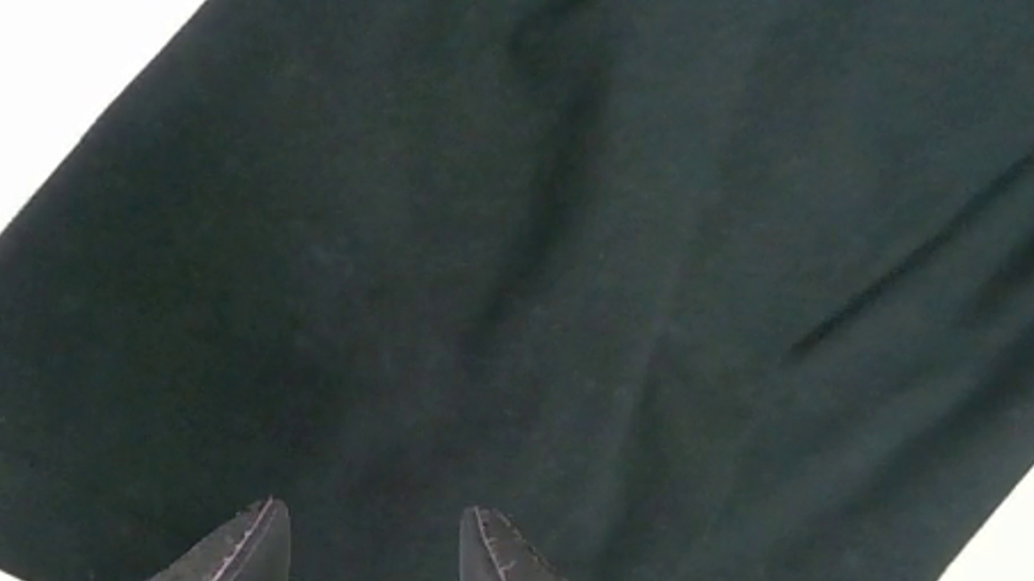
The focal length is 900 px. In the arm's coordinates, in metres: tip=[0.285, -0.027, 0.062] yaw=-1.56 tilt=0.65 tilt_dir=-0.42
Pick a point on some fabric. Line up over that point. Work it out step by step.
Fabric: pixel (673, 211)
Going straight down, the gripper lands at: (321, 448)
Gap right in the image ≈ 0.075 m
Gap up in the image ≈ 0.047 m
Image right, in the arm's axes = (cos(yaw), sin(yaw)) = (cos(-1.56), sin(-1.56)) = (0.011, -1.000)
Image up, in the arm's axes = (-sin(yaw), cos(yaw)) = (1.000, 0.011)
Move = gap right · image right + gap up · image up = 0.075 · (0.011, -1.000) + 0.047 · (1.000, 0.011) = (0.048, -0.074) m
New position = tip + move = (0.285, -0.027) + (0.048, -0.074) = (0.333, -0.101) m
Length of the move = √(0.048² + (-0.074)²) = 0.088 m
Lined up before the move (within 0.02 m)? 0.088 ≥ 0.02, so no
